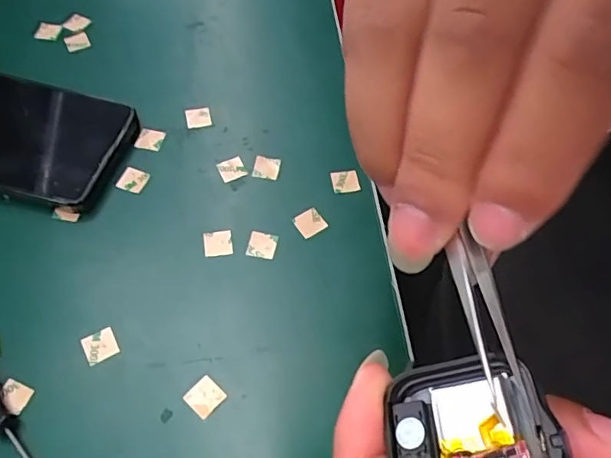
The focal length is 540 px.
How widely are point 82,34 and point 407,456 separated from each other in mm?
363

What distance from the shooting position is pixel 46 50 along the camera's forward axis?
0.379 m

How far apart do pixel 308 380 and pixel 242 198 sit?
0.366 feet

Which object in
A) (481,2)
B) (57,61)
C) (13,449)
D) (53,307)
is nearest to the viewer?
(481,2)

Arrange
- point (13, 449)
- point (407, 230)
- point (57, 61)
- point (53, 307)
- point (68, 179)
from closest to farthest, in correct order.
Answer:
1. point (407, 230)
2. point (13, 449)
3. point (53, 307)
4. point (68, 179)
5. point (57, 61)

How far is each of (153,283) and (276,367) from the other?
0.266 feet

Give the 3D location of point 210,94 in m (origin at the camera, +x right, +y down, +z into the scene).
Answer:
(-0.063, -0.090, 0.360)

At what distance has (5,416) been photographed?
24.0 centimetres

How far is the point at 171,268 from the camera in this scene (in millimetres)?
293

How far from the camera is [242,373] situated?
26.1cm

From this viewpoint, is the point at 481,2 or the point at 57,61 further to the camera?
the point at 57,61

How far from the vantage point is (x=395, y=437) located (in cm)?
13.0

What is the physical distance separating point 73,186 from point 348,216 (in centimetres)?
15.9

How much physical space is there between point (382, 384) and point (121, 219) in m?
0.214

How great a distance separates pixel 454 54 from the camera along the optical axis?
10.8cm

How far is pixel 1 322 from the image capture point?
27.3cm

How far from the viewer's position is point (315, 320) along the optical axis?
27.8 centimetres

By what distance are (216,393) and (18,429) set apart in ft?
0.297

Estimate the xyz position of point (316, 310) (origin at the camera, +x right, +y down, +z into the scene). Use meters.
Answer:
(0.006, 0.043, 0.280)

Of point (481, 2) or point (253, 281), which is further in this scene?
point (253, 281)

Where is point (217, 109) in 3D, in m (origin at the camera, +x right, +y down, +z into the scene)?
(-0.058, -0.078, 0.352)

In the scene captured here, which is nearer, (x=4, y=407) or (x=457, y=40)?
(x=457, y=40)

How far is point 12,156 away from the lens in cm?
31.5
